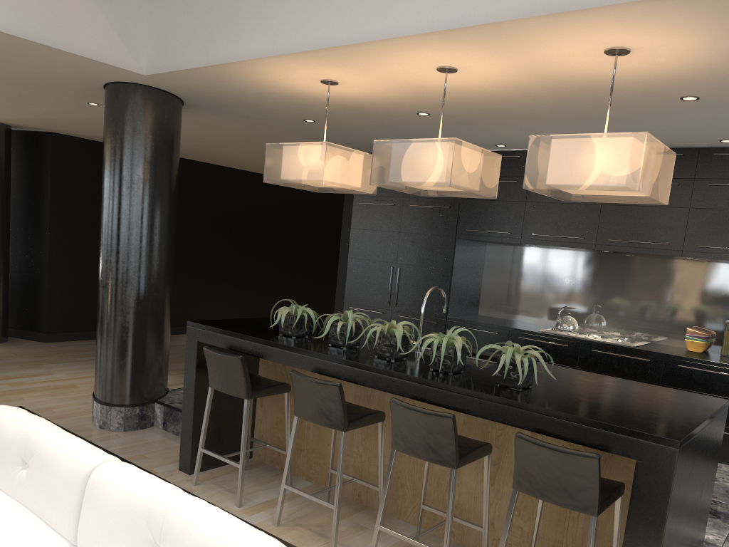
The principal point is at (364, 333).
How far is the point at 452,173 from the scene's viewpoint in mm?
3319

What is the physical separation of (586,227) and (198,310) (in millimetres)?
6604

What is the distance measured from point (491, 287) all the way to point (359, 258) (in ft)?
5.08

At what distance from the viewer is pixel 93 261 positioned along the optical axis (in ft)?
28.6

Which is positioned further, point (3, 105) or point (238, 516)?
point (3, 105)

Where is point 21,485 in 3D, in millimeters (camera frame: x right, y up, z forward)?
(-1440, -635, 2634)

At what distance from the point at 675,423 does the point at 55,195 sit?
7.97 meters

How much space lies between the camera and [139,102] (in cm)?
479

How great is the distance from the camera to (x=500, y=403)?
288 cm

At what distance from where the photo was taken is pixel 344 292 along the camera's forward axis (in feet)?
24.5

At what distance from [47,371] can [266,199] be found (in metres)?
5.28

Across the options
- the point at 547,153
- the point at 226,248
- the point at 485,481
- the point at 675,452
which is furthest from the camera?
the point at 226,248

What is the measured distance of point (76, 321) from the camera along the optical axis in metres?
8.68

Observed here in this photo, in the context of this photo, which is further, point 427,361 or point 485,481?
point 427,361

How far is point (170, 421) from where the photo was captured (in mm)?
5213

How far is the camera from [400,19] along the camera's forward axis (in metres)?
3.12

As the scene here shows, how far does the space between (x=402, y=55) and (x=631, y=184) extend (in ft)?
4.79

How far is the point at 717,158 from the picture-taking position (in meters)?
5.00

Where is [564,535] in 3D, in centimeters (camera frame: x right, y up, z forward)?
(106, -107, 333)

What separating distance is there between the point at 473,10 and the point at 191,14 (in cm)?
213

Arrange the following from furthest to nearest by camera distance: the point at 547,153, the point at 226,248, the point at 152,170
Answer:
1. the point at 226,248
2. the point at 152,170
3. the point at 547,153

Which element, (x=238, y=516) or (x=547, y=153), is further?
(x=238, y=516)

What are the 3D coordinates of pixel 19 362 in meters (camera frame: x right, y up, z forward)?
(-3.92, -0.33, 7.14)
